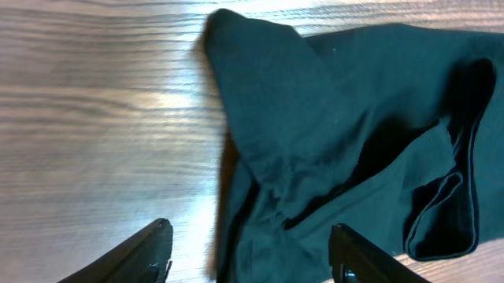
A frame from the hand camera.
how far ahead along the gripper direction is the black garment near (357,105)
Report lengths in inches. 5.1 in
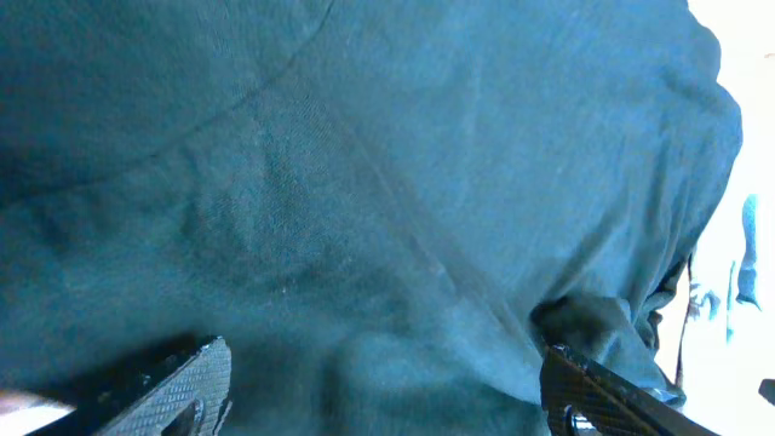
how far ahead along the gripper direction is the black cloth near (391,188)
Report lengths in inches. 2.9 in
